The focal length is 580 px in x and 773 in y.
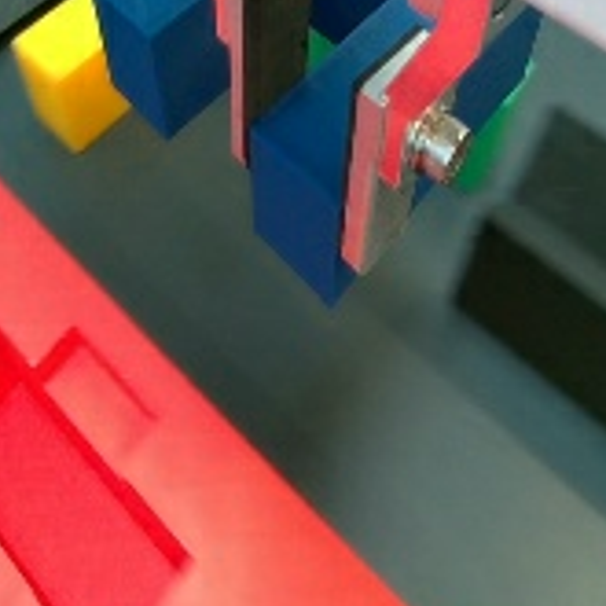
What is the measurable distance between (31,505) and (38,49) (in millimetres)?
167

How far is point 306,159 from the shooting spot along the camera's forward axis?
0.148 meters

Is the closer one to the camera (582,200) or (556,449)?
(556,449)

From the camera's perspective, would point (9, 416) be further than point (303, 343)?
No

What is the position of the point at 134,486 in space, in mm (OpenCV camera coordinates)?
(-51, 41, 170)

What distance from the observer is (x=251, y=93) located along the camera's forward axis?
15.3 cm

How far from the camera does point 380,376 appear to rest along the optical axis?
253 millimetres

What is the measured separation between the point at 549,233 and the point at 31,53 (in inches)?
10.37

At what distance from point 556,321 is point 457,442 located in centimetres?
5.4

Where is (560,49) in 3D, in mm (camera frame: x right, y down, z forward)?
(158, -117, 358)

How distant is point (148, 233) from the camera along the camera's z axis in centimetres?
27.9

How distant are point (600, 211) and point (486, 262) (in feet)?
0.242

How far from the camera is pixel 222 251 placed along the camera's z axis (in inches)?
10.88

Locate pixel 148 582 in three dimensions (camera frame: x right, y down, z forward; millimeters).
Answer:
(-55, 75, 203)

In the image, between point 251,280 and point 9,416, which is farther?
point 251,280

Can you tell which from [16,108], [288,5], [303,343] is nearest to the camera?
[288,5]

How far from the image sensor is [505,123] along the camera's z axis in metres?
0.281

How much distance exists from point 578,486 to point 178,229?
0.197 meters

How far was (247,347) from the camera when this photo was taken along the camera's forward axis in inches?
10.02

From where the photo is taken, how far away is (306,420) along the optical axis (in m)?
0.241

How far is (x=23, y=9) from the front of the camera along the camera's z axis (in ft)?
1.095

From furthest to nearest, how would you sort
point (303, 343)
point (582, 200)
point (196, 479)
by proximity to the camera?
point (582, 200) > point (303, 343) > point (196, 479)
